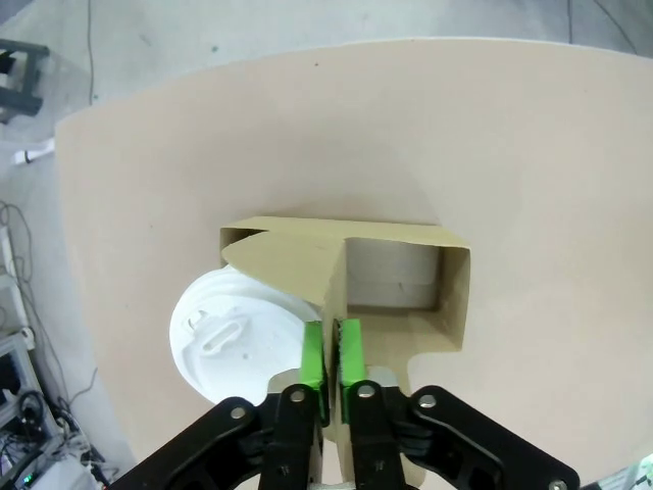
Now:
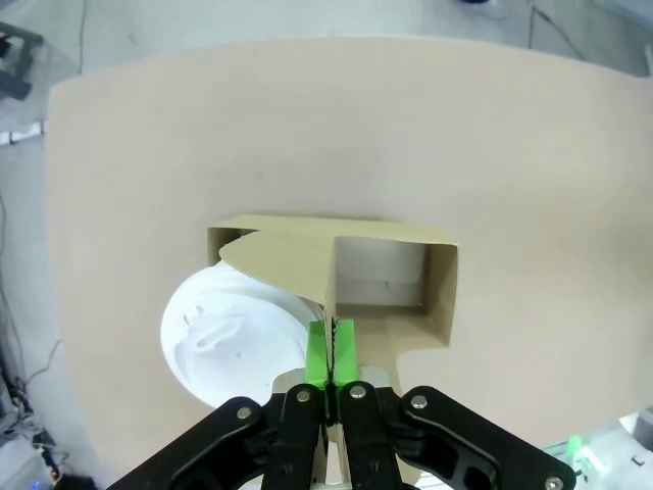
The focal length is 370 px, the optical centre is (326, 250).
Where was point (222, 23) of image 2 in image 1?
[243, 14]
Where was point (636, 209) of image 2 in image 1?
out of view
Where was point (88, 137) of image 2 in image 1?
[113, 182]
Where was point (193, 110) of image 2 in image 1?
[250, 142]
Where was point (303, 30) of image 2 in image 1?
[333, 14]
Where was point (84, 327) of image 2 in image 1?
[141, 401]
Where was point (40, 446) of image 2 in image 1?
[89, 464]
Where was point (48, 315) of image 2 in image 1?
[86, 335]
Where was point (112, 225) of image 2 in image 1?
[161, 290]
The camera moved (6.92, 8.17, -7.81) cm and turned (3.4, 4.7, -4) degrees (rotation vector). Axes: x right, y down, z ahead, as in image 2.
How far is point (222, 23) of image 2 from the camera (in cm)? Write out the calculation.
Same point in image 1: (243, 14)
Lens distortion: too large to triangulate
Estimated depth: about 116.5 cm
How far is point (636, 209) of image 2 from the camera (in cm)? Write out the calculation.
Same point in image 1: out of view, so can't triangulate
Estimated depth: about 42.7 cm
